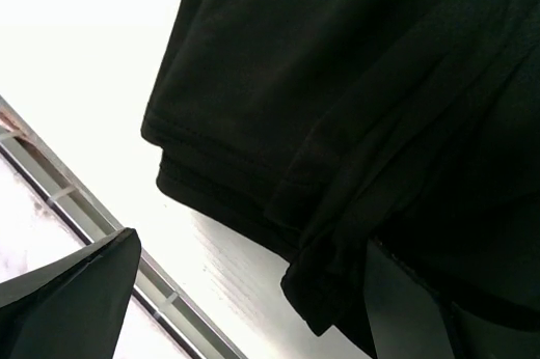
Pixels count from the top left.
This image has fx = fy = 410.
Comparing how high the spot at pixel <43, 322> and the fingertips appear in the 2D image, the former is lower.
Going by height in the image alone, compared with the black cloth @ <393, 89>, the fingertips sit lower.
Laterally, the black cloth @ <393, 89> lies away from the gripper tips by 1.7 in to the right.
